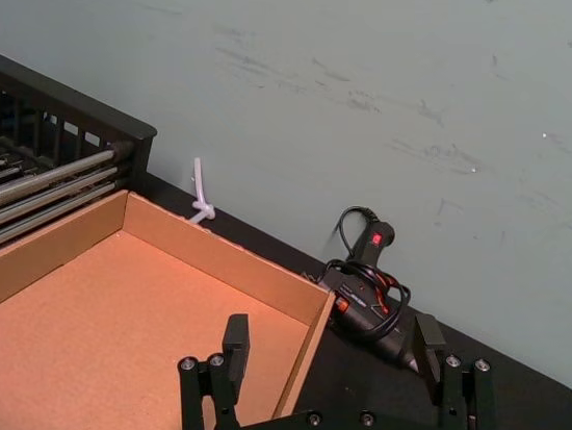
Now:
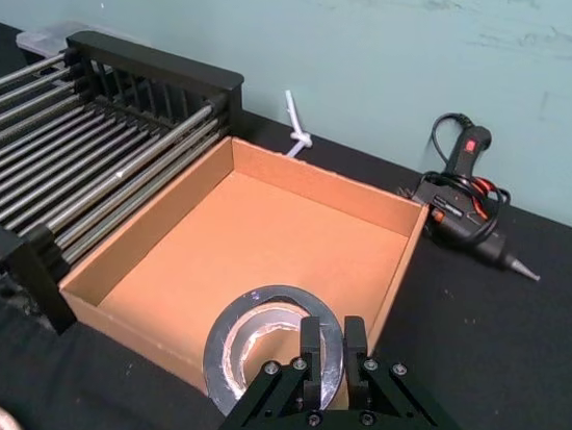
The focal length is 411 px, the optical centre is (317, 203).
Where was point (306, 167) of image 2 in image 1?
[210, 235]
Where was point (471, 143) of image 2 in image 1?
[377, 236]
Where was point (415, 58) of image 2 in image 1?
[333, 149]
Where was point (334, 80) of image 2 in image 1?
[249, 156]
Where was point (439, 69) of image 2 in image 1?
[353, 163]
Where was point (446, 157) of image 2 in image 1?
[350, 248]
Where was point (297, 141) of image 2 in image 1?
[199, 210]
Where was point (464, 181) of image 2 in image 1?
[370, 272]
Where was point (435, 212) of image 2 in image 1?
[339, 301]
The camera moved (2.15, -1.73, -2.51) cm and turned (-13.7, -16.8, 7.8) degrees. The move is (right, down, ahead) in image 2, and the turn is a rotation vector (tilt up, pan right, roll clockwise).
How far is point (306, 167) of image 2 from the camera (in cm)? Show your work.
In image 1: (210, 235)
Lens distortion: small
With the camera's turn undone = (210, 235) rotated by (13.7, 16.8, -7.8) degrees = (331, 142)
Disparity in x = 331 - 306 = 25 px
Pixels from centre = 331 - 317 = 14 px
Depth = (focal length · move right - pixels from centre · move ahead) / disparity = (411 · 2.15 - 14 · (-2.51)) / 25 = (883.65 - (-35.14)) / 25 = 918.79 / 25 = 36.8 cm
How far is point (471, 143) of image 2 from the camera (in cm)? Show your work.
In image 1: (377, 236)
Lens distortion: small
With the camera's turn undone = (377, 236) rotated by (13.7, 16.8, -7.8) degrees = (509, 117)
Disparity in x = 509 - 471 = 38 px
Pixels from centre = 509 - 317 = 192 px
Depth = (focal length · move right - pixels from centre · move ahead) / disparity = (411 · 2.15 - 192 · (-2.51)) / 38 = (883.65 - (-481.92)) / 38 = 1365.57 / 38 = 35.9 cm
